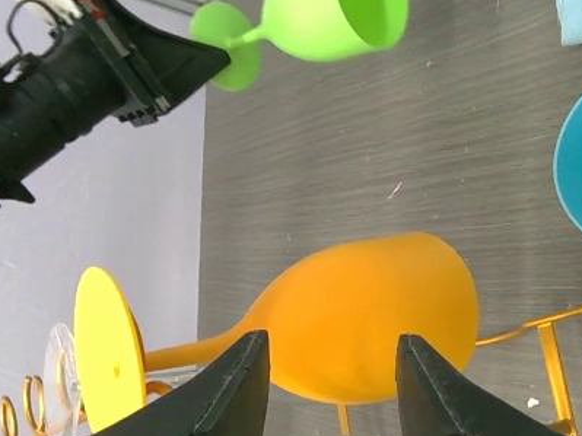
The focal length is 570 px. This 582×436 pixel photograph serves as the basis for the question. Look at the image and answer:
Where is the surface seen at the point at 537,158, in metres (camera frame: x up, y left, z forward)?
(0.047, -0.195, 0.443)

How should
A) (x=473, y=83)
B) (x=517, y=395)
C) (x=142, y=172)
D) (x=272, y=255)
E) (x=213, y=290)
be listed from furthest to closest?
(x=142, y=172)
(x=213, y=290)
(x=272, y=255)
(x=473, y=83)
(x=517, y=395)

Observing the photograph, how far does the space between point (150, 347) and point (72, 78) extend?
1.919ft

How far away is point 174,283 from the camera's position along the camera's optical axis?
949 mm

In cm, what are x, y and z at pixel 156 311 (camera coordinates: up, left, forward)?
(-15.1, 21.4, 92.9)

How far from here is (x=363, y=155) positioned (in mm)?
615

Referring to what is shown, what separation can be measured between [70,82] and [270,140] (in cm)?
37.3

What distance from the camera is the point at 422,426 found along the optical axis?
96 mm

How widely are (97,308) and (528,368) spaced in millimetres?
347

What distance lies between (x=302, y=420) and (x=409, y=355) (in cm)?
58.0

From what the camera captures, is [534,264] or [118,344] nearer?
[118,344]

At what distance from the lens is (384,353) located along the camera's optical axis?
9.64 inches

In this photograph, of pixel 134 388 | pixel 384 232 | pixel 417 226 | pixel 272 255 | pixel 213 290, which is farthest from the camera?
pixel 213 290

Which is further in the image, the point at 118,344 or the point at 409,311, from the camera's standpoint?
the point at 409,311

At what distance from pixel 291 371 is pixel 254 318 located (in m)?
0.028

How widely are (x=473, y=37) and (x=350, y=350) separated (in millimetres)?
371

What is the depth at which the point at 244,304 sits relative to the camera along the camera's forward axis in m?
0.792

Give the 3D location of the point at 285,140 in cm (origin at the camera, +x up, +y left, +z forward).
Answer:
(9.6, 0.6, 74.1)

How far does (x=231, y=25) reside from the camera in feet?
1.671

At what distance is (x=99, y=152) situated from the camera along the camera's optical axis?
899 mm

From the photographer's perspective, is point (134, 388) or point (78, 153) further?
point (78, 153)

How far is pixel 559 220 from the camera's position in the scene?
0.423 m

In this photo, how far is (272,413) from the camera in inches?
28.14
